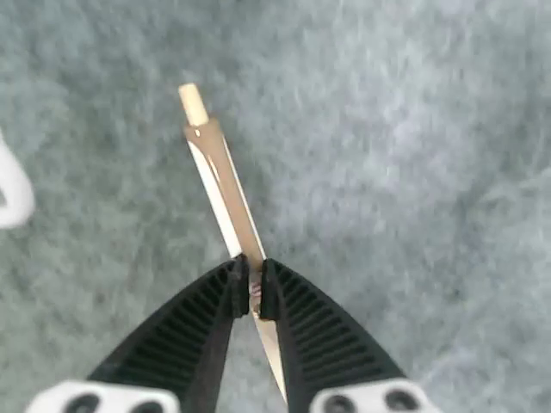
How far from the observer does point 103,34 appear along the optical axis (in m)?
0.124

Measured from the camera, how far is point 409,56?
0.125 meters

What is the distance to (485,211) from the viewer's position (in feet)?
0.433

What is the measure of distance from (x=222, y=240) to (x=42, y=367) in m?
0.080

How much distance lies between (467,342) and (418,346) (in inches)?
0.70

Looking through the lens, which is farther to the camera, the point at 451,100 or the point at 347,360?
the point at 451,100

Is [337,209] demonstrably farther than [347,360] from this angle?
Yes

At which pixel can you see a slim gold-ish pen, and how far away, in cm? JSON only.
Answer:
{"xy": [215, 181], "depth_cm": 12.0}

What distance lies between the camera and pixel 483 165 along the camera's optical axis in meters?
0.129

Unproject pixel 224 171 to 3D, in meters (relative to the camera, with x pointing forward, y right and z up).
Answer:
(0.119, -0.018, 0.011)

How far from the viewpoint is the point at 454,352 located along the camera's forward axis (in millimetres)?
140

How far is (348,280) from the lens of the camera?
134 mm

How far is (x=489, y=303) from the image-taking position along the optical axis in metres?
0.137

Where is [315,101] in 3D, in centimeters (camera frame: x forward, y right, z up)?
(12.5, 1.0, 3.4)

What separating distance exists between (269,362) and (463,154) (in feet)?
0.318

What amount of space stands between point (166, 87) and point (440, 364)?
135 mm

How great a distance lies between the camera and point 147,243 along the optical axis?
131mm
